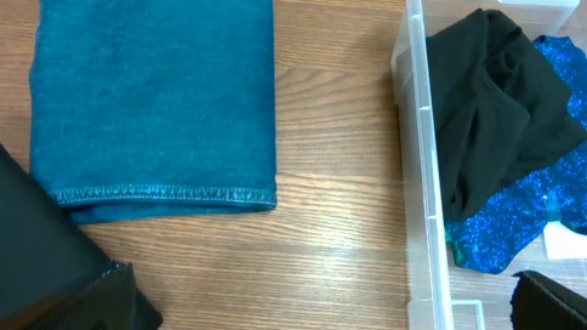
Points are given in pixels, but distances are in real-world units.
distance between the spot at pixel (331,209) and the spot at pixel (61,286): 23.8 cm
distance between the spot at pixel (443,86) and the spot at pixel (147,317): 32.3 cm
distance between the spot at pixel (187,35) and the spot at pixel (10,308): 26.9 cm
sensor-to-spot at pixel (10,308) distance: 33.0 cm
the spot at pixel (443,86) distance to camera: 33.8 cm
